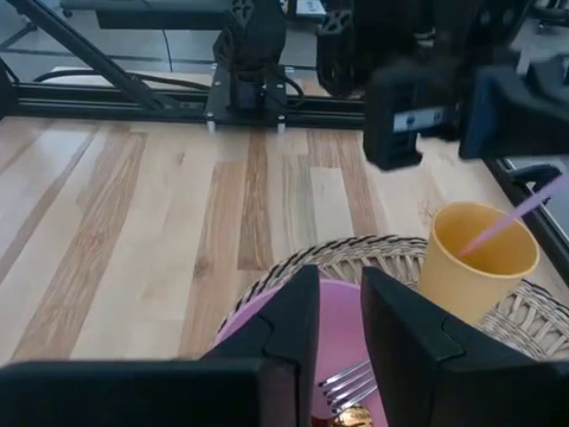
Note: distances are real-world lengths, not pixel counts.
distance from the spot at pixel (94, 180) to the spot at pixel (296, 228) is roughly 25.8 centimetres
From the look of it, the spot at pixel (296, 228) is 44.4 centimetres from the camera.
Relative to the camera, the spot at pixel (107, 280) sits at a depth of 38.0 centimetres.
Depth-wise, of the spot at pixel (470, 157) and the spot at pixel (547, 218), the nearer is the spot at pixel (470, 157).
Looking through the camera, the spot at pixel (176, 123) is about 59.3 centimetres away.
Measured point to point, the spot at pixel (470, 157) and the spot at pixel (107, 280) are 33.5 centimetres apart.
